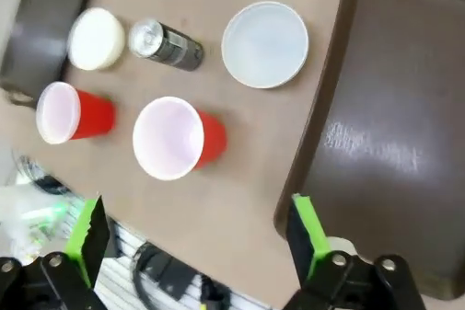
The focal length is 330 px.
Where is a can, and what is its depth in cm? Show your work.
Location: (154, 40)
Edges: (161, 63), (171, 28)
Size in pixels = √((171 - 161)² + (63 - 28)²) = 36 px
Physical size ≈ 4.8 cm
Distance = focal length · physical size / size in pixels = 330 · 4.8 / 36 = 44.0 cm
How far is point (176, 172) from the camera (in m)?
0.398
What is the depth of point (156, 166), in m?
0.413
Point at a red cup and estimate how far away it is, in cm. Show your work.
Location: (70, 112)
Edges: (75, 88), (75, 138)
Size in pixels = 138 - 88 = 50 px
Physical size ≈ 7.7 cm
Distance = focal length · physical size / size in pixels = 330 · 7.7 / 50 = 50.8 cm
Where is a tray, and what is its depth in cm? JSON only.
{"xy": [387, 165], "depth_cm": 35.7}
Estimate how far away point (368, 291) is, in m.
0.087
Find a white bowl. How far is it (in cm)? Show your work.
Location: (264, 47)
Edges: (222, 44), (308, 44)
Size in pixels = 308 - 222 = 86 px
Physical size ≈ 11.8 cm
Distance = focal length · physical size / size in pixels = 330 · 11.8 / 86 = 45.3 cm
